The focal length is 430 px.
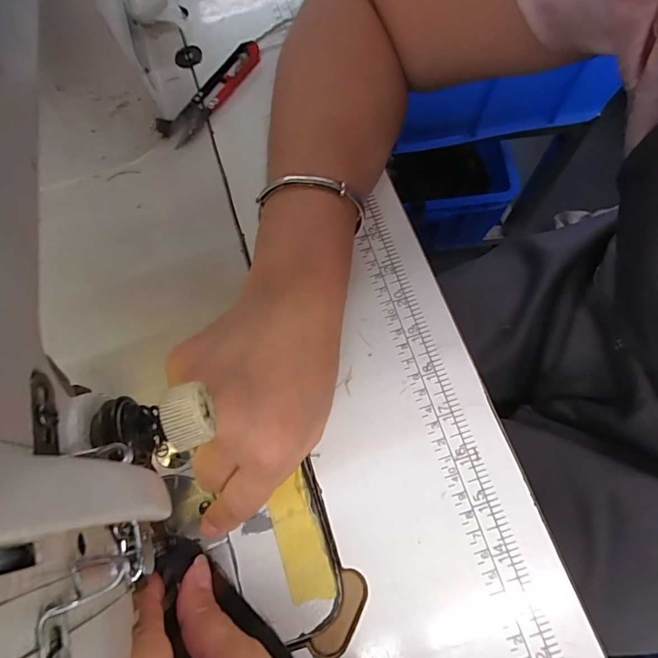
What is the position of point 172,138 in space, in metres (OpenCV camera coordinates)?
(-0.119, -0.145, 0.330)

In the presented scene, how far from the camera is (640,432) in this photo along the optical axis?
31.9 centimetres

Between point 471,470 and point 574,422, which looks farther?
point 574,422

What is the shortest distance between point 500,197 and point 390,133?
22.31 inches

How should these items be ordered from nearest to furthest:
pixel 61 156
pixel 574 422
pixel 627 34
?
pixel 627 34, pixel 61 156, pixel 574 422

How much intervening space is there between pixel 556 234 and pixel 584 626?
375mm

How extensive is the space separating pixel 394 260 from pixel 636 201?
139 mm

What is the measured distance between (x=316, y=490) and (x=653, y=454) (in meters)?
0.26

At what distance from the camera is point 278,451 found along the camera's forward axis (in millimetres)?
186

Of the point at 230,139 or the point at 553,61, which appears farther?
the point at 230,139

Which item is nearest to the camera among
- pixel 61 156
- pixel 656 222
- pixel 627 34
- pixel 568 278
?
pixel 627 34

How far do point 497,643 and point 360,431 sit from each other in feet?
0.41

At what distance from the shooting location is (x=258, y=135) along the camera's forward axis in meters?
0.33

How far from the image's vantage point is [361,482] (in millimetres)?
247

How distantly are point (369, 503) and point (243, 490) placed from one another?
8.1cm

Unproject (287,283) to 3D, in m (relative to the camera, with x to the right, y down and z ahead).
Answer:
(-0.021, -0.023, 0.219)

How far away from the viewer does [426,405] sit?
25.8cm

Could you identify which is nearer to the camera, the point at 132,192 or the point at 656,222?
the point at 656,222

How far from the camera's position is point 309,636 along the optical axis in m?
0.23

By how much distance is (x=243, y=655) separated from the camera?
0.19 meters

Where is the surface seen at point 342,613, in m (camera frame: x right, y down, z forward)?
(0.007, 0.149, 0.228)

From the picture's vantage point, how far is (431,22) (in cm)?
26.3

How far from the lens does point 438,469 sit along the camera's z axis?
9.70 inches
